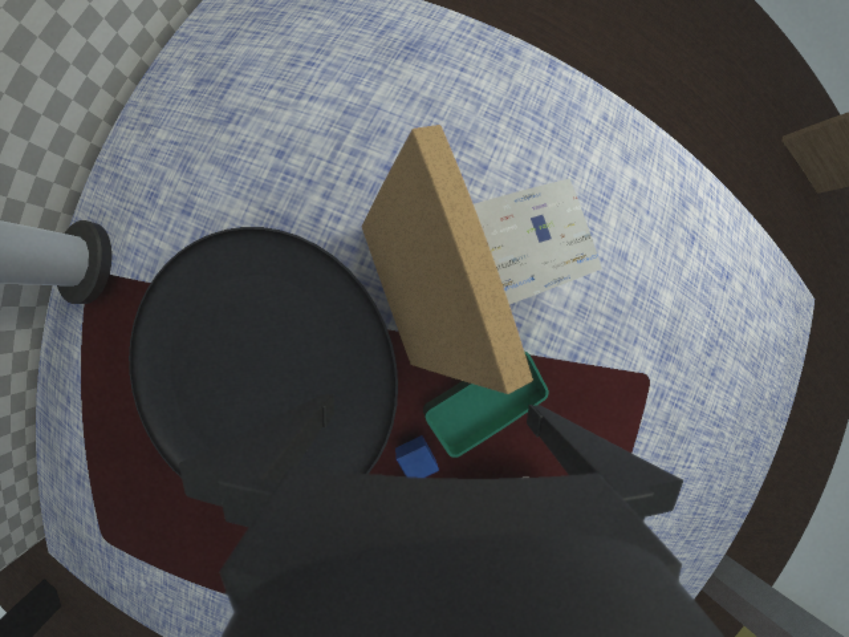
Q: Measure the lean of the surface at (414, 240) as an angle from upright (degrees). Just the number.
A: 12
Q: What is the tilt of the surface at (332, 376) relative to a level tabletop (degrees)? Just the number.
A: 0
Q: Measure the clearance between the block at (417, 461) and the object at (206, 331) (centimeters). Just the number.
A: 1.3
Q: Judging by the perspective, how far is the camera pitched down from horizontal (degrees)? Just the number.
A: 84
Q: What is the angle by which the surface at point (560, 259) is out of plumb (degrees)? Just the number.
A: 90
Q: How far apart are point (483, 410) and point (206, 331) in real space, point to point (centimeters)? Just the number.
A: 26.1
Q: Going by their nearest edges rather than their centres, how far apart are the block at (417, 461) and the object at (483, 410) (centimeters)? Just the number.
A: 1.2
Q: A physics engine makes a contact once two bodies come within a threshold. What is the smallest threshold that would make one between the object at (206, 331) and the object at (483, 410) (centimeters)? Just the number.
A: 2.5
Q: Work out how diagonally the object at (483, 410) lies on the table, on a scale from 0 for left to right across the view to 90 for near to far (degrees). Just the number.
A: 31
